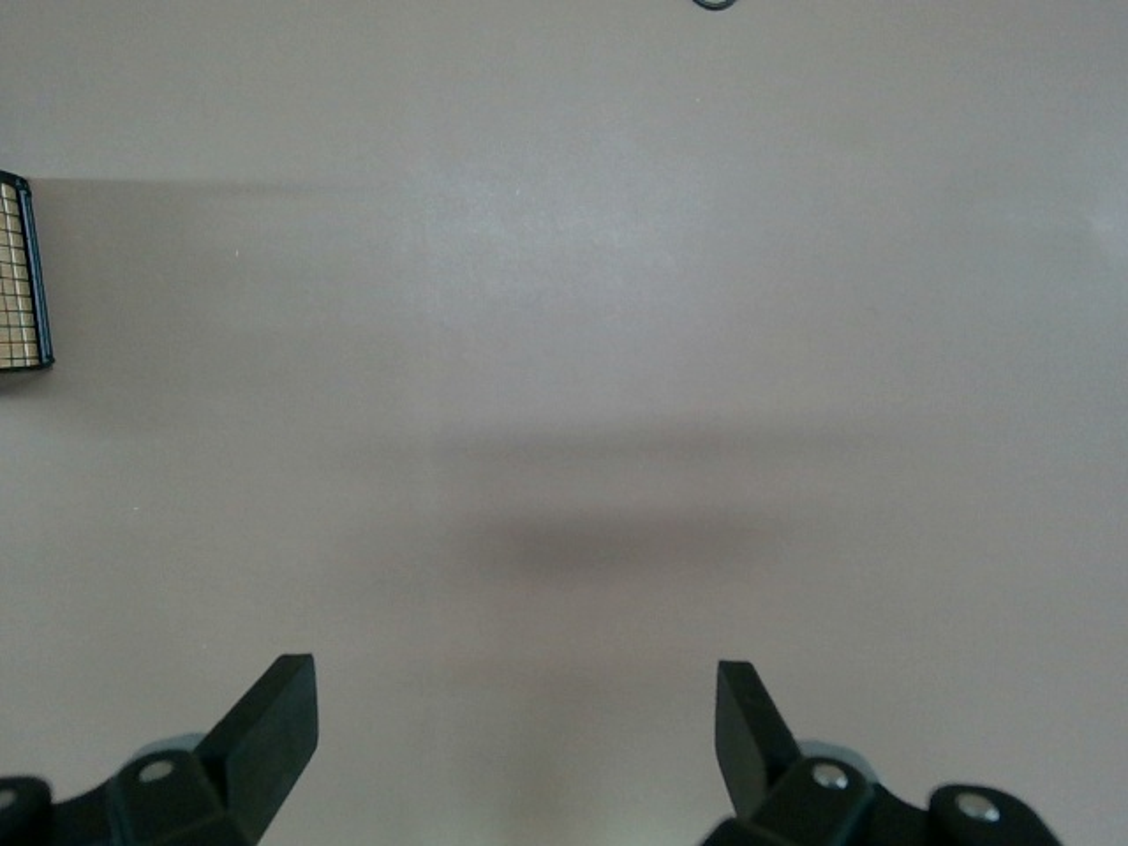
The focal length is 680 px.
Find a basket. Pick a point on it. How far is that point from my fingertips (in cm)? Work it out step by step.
Where the fingertips would meet: at (523, 674), depth ≈ 16.4 cm
Basket: at (20, 274), depth ≈ 55.4 cm
Ahead = object depth − fingertip depth = 55.4 − 16.4 = 39.0 cm
Right of the fingertips ≈ -43.9 cm
Down from the fingertips ≈ -18.4 cm
Total distance = √(ahead² + right² + down²) = √(39.0² + (-43.9)² + (-18.4)²) = 61.5 cm
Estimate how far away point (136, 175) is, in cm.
55.9
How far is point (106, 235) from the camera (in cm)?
56.6
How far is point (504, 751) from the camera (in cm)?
63.1
